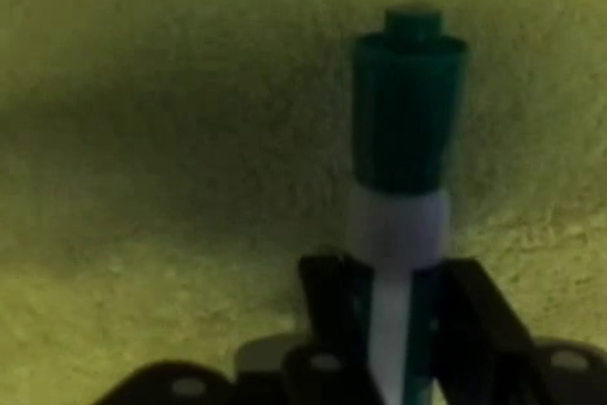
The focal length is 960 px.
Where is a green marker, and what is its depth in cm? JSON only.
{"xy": [405, 59], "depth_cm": 15.0}
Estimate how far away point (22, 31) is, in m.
0.165
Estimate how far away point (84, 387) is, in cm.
18.4
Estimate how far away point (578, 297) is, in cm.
19.7
